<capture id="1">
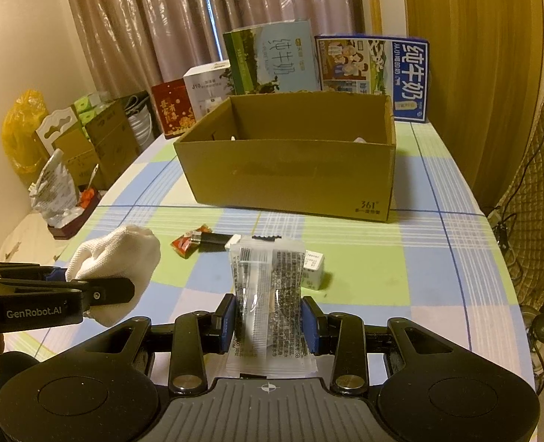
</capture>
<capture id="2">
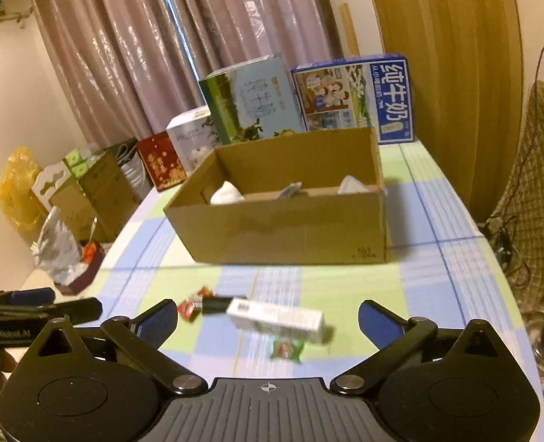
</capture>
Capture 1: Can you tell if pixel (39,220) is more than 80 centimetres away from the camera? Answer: Yep
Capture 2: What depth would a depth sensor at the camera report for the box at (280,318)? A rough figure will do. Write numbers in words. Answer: Thirty-two centimetres
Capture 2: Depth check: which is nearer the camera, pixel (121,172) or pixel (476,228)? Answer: Pixel (476,228)
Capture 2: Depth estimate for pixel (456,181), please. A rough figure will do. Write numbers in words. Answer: Seventy-nine centimetres
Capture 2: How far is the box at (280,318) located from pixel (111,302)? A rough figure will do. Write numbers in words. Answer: Thirty-seven centimetres
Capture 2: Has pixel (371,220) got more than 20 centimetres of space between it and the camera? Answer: Yep
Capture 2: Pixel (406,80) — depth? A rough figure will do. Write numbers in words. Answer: Fifty-three centimetres
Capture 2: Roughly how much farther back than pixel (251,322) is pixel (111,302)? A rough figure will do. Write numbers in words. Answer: Fourteen centimetres
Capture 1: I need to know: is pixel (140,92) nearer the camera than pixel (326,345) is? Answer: Nope
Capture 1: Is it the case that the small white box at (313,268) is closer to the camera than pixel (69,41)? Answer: Yep
